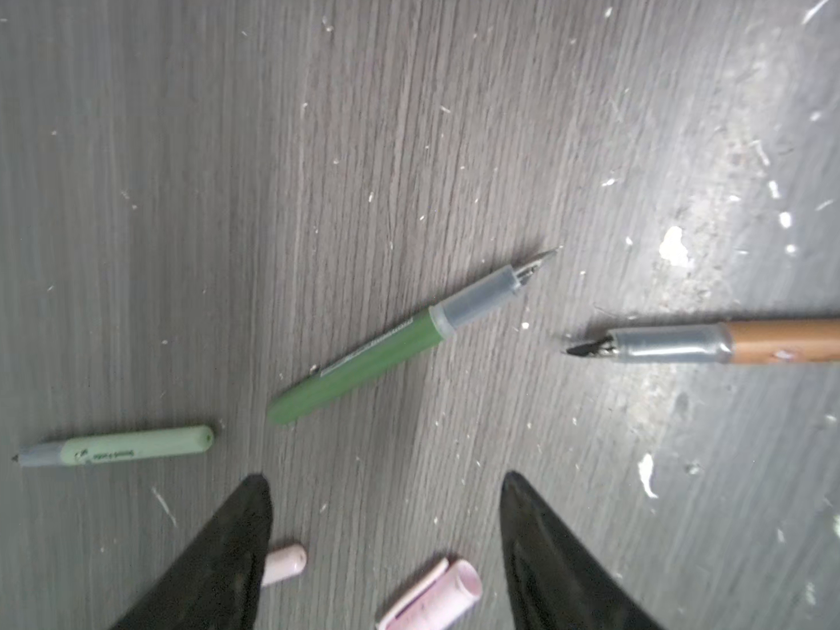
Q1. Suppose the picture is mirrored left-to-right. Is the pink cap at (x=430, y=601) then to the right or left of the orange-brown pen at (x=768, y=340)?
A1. Right.

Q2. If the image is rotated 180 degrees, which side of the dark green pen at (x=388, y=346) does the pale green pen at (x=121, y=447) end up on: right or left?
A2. Right.

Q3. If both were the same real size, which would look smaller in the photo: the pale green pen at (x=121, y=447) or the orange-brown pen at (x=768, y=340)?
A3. The pale green pen.

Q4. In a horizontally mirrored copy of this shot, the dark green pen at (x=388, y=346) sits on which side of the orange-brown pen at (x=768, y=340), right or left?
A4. Right.

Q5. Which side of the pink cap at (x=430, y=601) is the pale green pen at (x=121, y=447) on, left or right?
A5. Left.

